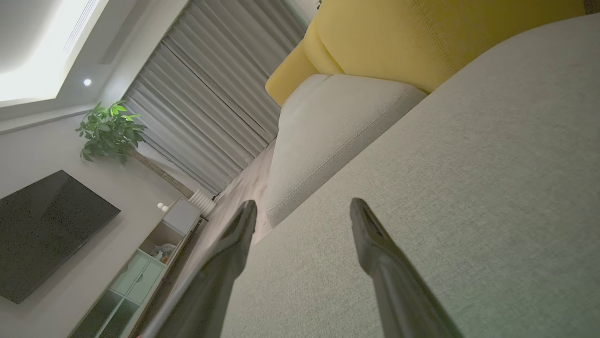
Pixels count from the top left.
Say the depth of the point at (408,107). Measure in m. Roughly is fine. 0.6 m
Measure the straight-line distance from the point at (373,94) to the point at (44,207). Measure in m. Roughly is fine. 2.8 m
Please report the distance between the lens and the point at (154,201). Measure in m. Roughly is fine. 3.0 m
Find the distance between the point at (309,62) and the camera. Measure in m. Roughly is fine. 2.6 m
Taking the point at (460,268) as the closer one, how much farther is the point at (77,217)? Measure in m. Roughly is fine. 1.9 m
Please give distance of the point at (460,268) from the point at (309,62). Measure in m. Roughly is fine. 2.7 m
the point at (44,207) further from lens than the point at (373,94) Yes
